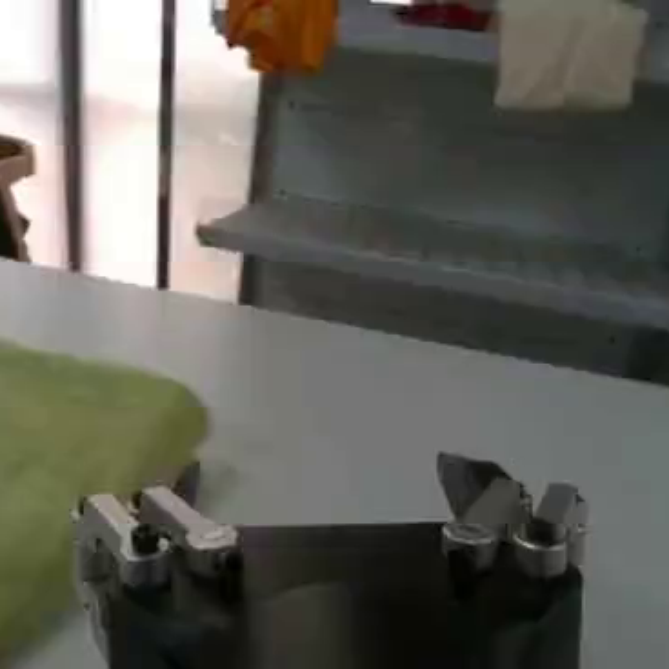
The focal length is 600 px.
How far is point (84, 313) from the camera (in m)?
0.50
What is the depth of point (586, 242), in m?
1.27
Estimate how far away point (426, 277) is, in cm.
104.4
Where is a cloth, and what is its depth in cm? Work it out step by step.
Position in the image: (569, 40)
Opposite edges: (500, 55), (639, 55)
Size in the image = 639 - 500 = 139 px
True size ~ 19.1 cm
Distance = focal length * true size / size in the image = 600 * 19.1 / 139 = 82.4 cm
